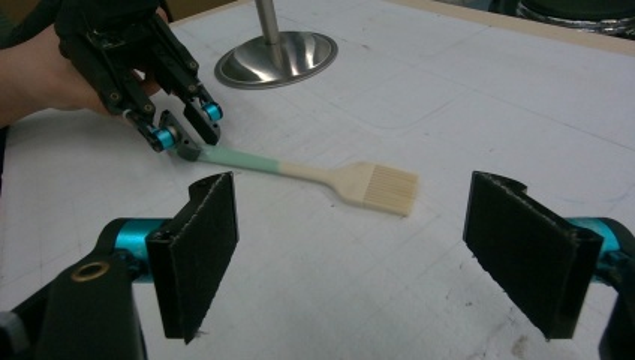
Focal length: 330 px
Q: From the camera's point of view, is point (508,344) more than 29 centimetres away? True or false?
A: false
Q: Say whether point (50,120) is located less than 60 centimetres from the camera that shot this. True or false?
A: true
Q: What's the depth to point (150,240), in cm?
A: I'd estimate 6.5 centimetres.
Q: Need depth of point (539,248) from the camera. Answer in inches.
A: 2.9 inches, roughly.
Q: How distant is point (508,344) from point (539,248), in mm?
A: Around 95 millimetres.
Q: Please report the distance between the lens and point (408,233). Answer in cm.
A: It's roughly 18.9 centimetres from the lens.
